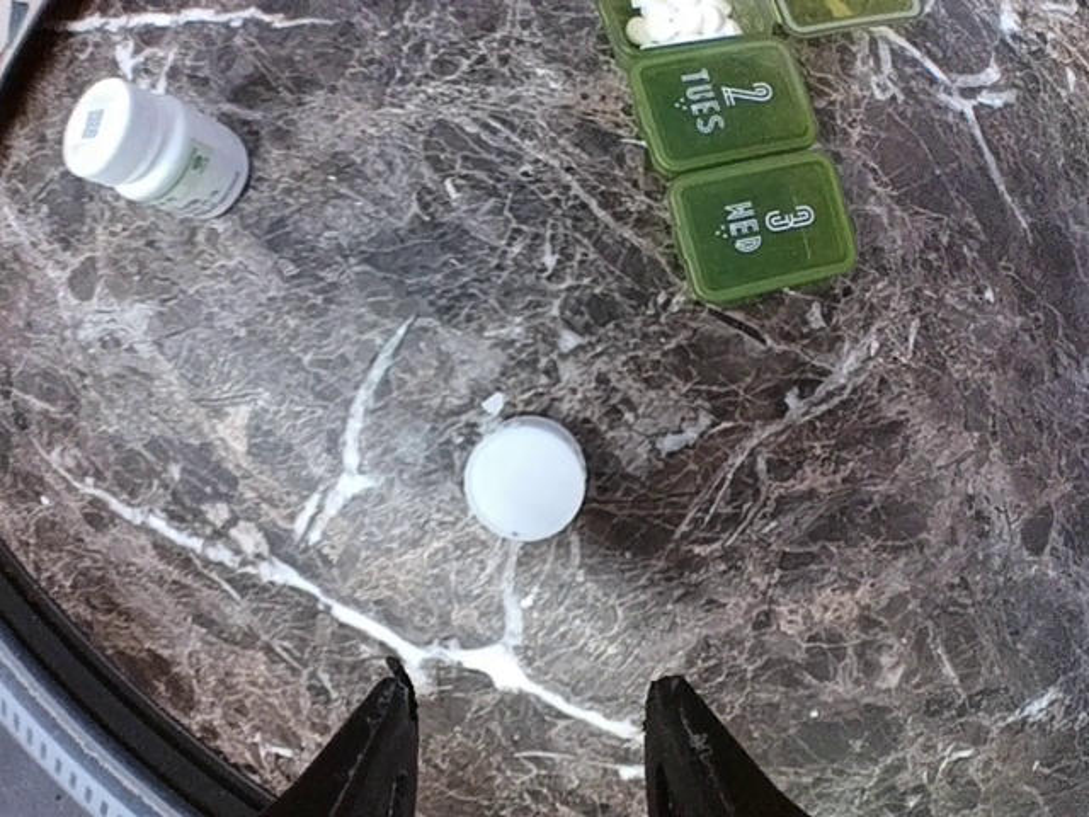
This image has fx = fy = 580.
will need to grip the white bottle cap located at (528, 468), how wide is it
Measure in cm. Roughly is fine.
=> 3
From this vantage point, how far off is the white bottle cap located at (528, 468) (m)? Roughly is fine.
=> 0.14
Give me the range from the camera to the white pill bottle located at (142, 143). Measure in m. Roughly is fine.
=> 0.11
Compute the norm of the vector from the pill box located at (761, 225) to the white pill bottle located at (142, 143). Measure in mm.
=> 142
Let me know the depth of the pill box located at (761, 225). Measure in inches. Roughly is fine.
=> 4
